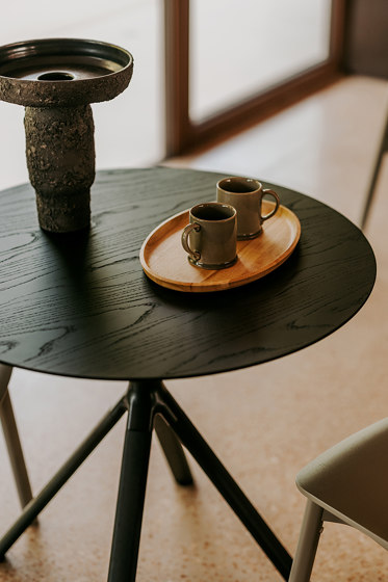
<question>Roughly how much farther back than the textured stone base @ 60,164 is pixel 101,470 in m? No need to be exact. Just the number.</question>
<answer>0.5</answer>
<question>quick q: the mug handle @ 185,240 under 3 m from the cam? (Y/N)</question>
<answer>Y</answer>
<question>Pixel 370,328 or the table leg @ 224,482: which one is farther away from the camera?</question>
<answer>pixel 370,328</answer>
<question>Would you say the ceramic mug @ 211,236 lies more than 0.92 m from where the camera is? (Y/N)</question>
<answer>Y</answer>
